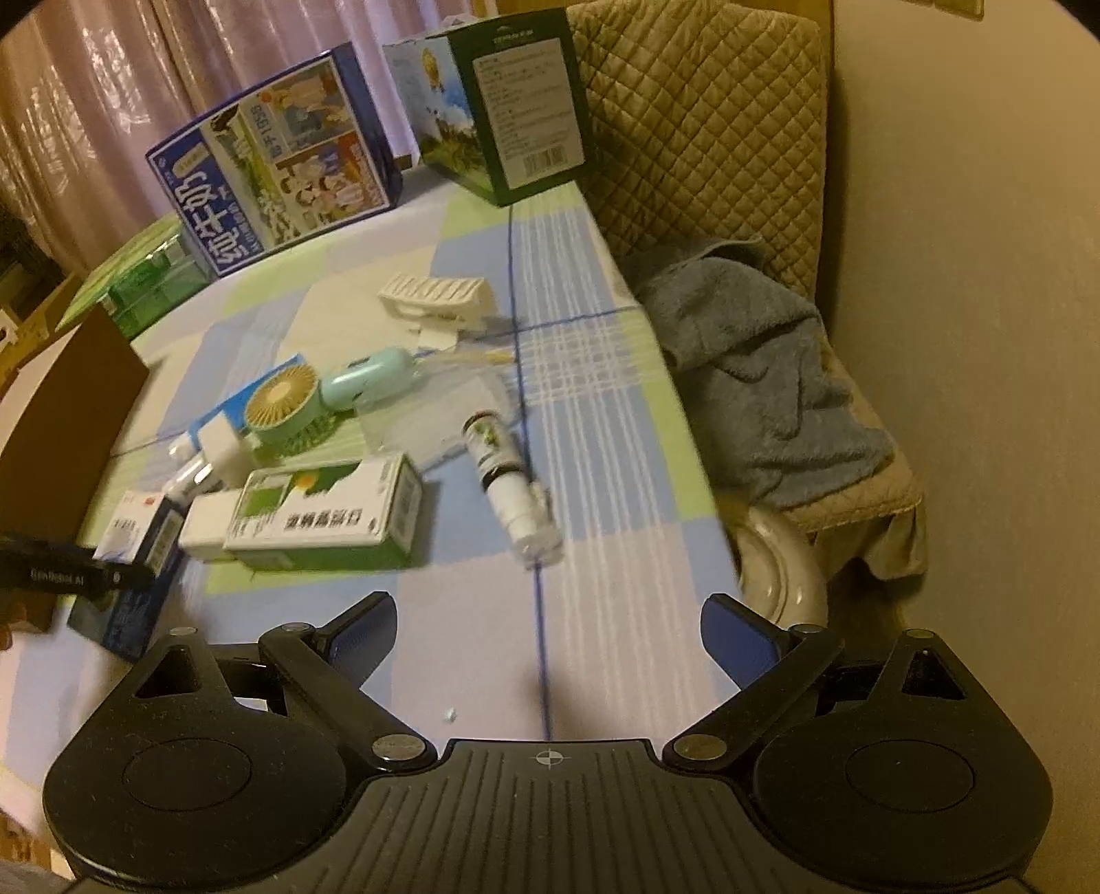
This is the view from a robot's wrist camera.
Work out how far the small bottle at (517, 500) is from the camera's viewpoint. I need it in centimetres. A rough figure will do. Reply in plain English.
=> The depth of the small bottle at (517, 500) is 25 centimetres.
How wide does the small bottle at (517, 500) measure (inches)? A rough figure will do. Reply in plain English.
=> The small bottle at (517, 500) is approximately 1 inch in width.
